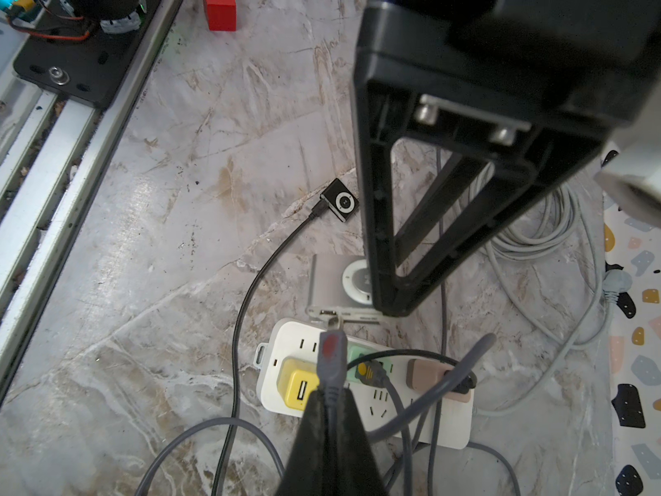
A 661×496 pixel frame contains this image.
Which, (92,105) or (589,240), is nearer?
(92,105)

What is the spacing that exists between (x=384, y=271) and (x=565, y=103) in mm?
67

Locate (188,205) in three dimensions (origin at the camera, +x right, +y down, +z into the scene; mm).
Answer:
(-139, -39, 271)

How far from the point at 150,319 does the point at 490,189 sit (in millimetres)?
273

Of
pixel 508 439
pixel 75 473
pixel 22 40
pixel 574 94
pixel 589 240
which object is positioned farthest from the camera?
pixel 589 240

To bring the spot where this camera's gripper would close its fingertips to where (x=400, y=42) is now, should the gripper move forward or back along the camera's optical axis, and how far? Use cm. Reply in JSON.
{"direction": "back", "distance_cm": 3.5}

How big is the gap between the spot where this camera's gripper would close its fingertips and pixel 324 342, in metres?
0.020

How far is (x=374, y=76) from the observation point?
6.4 centimetres

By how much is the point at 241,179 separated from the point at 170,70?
128mm

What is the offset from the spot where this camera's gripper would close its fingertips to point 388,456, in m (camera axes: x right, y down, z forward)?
(0.060, 0.155, 0.198)

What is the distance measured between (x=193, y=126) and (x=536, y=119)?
30.4cm

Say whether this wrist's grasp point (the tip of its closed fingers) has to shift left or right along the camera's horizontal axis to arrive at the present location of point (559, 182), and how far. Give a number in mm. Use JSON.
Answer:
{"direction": "right", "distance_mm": 65}

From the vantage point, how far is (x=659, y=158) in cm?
8.9

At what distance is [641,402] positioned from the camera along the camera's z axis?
416mm

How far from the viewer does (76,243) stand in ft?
0.782

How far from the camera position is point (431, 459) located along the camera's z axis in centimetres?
27.8

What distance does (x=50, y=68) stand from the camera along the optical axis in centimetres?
24.4

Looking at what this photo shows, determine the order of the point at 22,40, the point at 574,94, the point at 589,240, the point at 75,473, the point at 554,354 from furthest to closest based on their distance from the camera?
the point at 589,240
the point at 554,354
the point at 22,40
the point at 75,473
the point at 574,94

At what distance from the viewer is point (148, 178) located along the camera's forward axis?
0.867 feet

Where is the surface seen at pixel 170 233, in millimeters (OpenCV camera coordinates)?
(-152, -13, 263)

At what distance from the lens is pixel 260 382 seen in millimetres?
254

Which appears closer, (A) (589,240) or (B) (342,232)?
(B) (342,232)

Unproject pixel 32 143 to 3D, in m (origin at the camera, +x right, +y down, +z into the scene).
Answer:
(-0.259, -0.085, 0.241)

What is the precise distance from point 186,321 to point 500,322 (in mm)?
380

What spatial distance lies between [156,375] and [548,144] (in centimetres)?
29.6

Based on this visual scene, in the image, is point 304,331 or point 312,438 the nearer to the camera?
point 312,438

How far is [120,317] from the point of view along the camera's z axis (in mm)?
239
